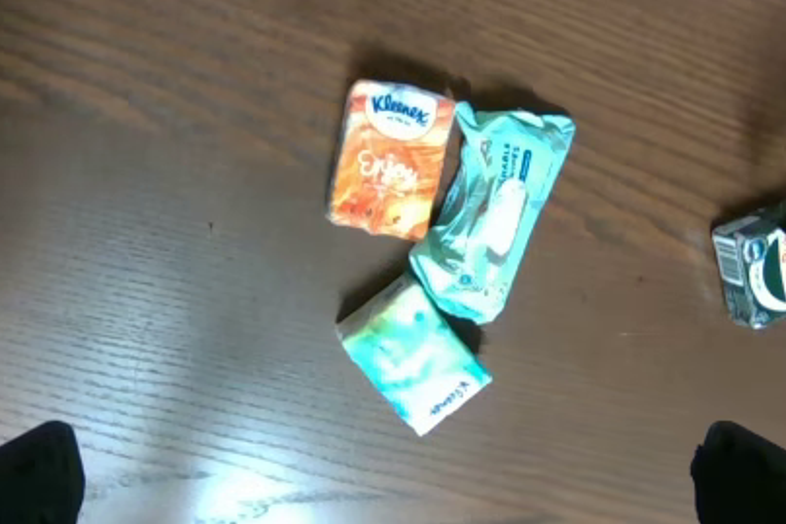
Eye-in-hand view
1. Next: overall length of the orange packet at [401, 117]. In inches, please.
~2.9 in
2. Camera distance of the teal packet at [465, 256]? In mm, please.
~329 mm
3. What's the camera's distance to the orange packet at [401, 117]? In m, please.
~0.311 m
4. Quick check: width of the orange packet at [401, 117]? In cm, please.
~5.1 cm
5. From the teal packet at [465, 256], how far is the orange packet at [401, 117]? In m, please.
~0.078 m
